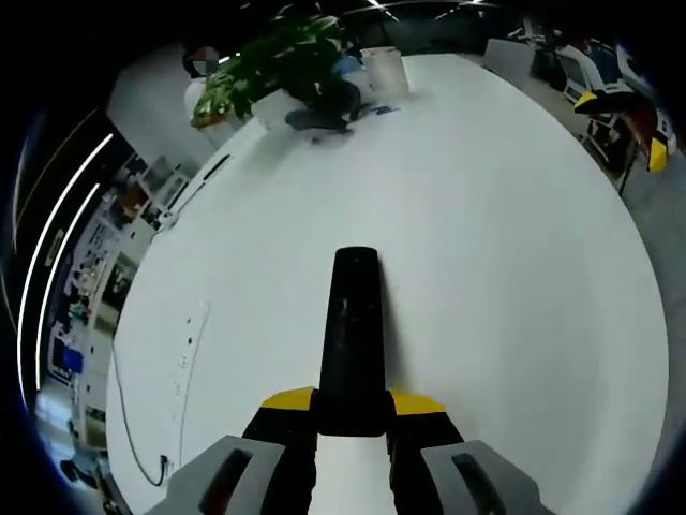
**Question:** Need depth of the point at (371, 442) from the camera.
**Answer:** 13.6cm.

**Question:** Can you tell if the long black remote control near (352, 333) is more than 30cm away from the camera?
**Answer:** No.

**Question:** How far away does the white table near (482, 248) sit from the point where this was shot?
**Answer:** 18.1cm.

